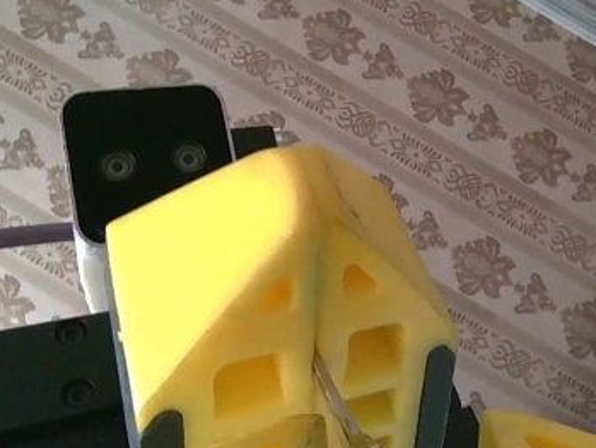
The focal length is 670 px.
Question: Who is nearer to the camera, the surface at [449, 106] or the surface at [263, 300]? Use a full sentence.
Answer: Of the surface at [449, 106] and the surface at [263, 300], the shallower in depth is the surface at [263, 300].

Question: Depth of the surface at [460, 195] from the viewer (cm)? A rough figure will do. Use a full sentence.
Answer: Looking through the camera, the surface at [460, 195] is about 72 cm away.

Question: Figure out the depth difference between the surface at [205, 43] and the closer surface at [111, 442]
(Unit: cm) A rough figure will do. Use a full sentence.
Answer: Measured from the camera, the surface at [205, 43] sits behind the surface at [111, 442] by 60 cm.

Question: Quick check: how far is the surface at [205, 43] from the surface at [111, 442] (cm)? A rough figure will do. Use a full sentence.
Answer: The distance of the surface at [205, 43] from the surface at [111, 442] is about 65 cm.

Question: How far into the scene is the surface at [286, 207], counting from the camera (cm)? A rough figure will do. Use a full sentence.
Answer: Along the camera's viewing axis, the surface at [286, 207] is 9 cm out.

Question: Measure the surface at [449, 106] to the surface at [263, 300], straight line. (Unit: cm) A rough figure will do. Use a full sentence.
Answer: The distance from the surface at [449, 106] to the surface at [263, 300] is 68 cm.

